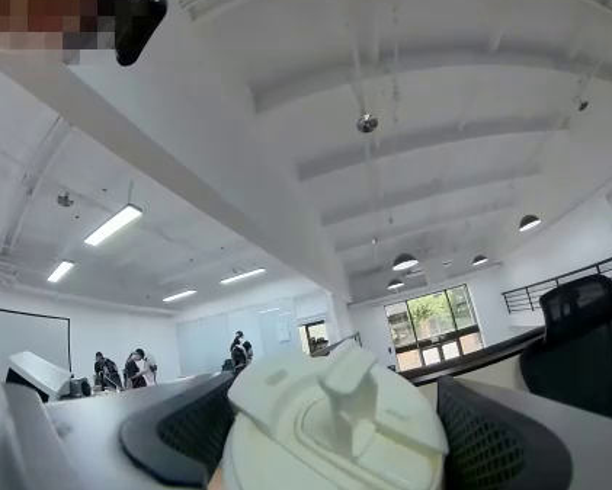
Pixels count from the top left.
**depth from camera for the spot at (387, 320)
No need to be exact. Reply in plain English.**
Maybe 6.6 m.

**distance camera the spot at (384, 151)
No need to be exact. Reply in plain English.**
The camera is 3.4 m from the spot at (384, 151).

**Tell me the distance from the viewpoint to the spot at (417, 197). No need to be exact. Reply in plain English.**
The depth is 4.5 m.

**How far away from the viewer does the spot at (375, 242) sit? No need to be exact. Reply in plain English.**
It's 5.9 m away.

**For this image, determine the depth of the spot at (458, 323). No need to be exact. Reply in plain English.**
About 5.8 m from the camera.

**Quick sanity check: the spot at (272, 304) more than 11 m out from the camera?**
no

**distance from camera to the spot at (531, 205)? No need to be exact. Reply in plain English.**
I'd say 4.6 m.

